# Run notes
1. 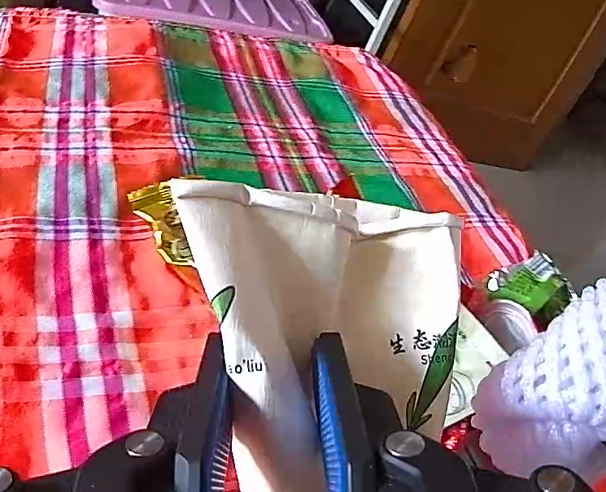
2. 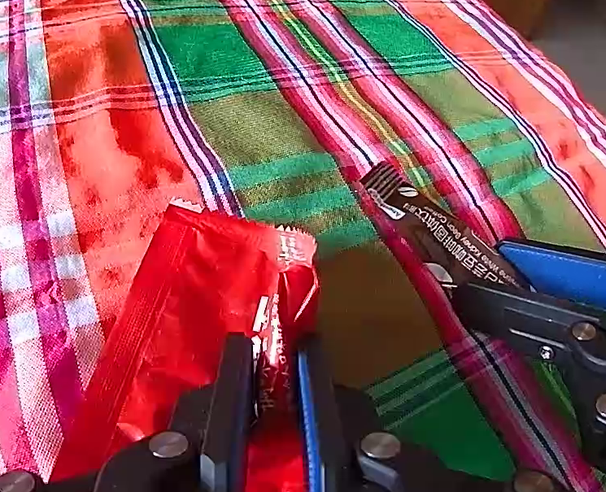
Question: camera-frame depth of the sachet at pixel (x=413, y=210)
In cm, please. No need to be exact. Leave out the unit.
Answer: 18

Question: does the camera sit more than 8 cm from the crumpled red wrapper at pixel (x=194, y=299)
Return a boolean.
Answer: True

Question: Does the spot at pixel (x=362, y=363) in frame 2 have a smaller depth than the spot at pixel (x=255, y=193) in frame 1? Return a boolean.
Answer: False

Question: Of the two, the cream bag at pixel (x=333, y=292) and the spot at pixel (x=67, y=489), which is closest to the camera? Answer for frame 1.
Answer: spot at pixel (x=67, y=489)

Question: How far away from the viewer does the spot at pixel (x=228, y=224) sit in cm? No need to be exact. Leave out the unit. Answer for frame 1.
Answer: 11

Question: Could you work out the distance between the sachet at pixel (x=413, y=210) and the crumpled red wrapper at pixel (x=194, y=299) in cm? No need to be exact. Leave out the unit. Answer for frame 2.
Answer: 9

